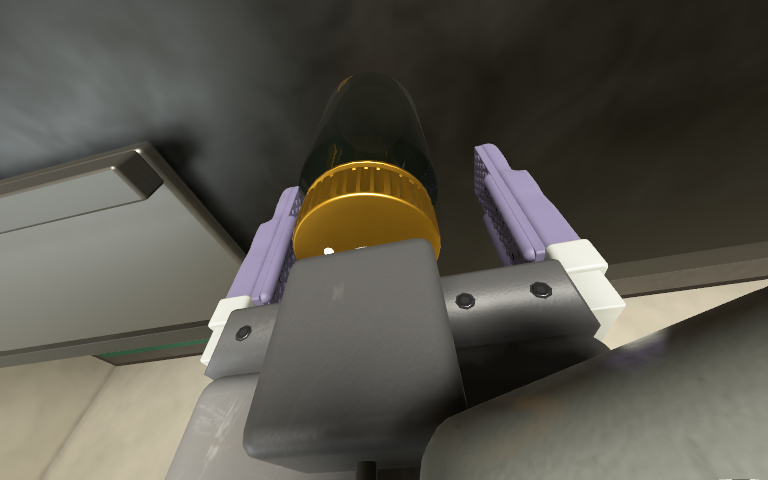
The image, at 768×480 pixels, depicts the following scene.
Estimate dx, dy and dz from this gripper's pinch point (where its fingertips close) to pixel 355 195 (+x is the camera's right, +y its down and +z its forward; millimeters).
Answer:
(-12, 15, -64)

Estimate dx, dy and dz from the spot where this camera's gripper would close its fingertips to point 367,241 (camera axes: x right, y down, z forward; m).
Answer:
(-0.009, 0.030, -0.050)

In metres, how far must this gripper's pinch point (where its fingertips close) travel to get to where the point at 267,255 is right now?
0.075

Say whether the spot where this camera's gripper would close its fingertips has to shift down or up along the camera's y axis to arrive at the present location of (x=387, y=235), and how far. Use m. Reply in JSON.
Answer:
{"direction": "down", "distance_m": 0.028}

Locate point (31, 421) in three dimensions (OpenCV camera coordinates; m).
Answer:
(-2.535, 1.305, 1.967)

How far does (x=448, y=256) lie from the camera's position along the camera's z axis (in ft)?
1.059

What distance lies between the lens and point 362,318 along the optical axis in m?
0.046

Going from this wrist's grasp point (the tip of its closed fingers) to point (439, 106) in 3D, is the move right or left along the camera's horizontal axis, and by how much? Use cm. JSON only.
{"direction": "right", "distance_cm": 3.9}

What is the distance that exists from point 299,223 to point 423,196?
4.8 cm

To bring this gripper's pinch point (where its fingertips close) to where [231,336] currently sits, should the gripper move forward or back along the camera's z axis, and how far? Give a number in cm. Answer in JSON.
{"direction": "back", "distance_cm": 7.9}

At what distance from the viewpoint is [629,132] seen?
22.3cm

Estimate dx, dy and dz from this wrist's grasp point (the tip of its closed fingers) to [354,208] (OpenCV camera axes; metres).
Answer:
(-0.013, 0.019, -0.061)

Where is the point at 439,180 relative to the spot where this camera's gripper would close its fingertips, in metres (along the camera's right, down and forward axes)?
(0.048, -0.025, 0.095)

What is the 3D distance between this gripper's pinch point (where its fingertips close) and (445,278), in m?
0.092

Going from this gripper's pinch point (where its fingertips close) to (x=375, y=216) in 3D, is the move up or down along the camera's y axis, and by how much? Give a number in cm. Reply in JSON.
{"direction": "down", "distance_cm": 2.1}

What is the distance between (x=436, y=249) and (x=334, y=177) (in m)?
0.048

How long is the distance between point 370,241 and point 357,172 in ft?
0.086

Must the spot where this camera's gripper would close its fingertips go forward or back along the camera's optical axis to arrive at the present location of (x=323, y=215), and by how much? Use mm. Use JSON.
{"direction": "back", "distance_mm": 59}

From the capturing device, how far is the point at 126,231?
0.858 ft

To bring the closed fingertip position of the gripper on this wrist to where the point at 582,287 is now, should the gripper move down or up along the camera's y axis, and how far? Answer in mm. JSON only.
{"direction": "down", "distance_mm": 42}
